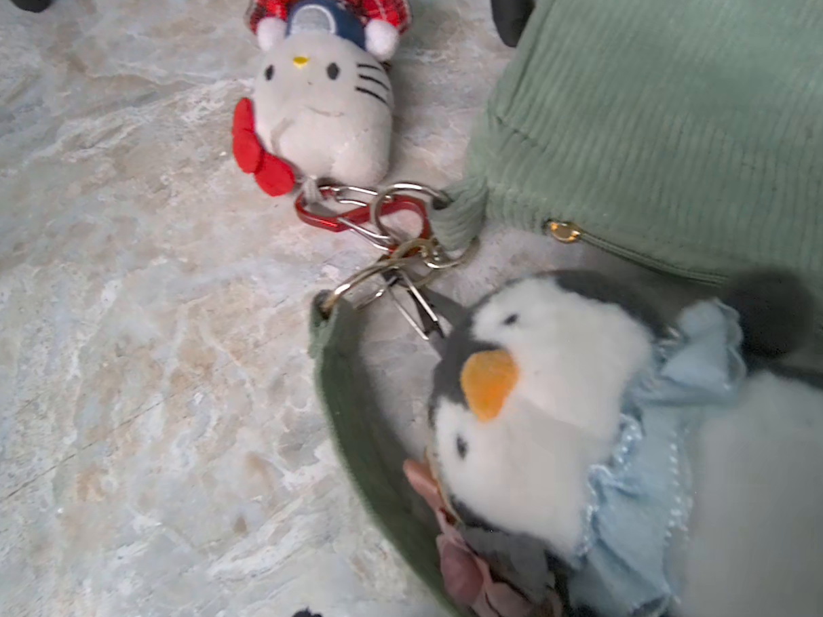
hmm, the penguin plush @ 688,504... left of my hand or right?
right
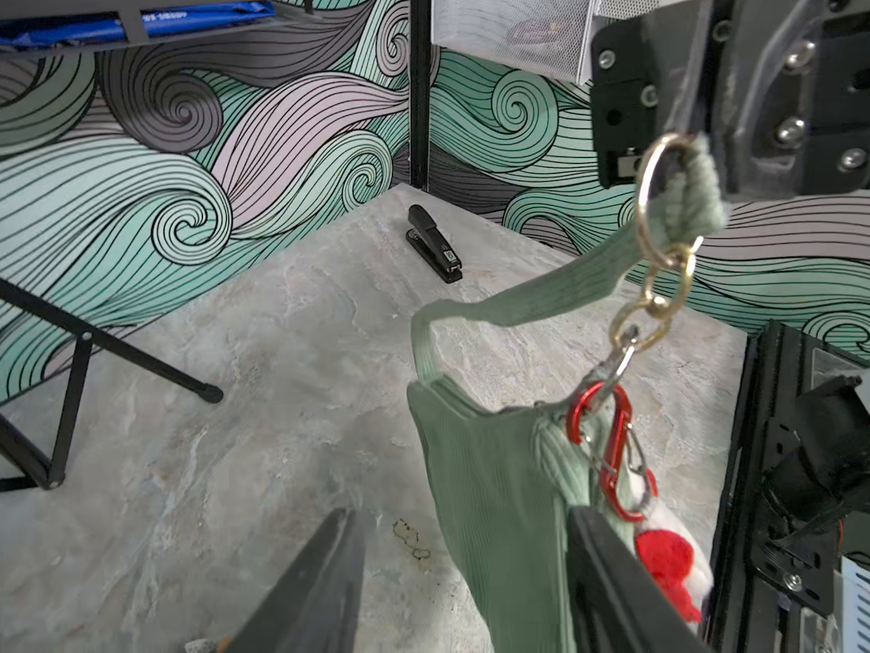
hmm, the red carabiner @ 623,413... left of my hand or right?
right
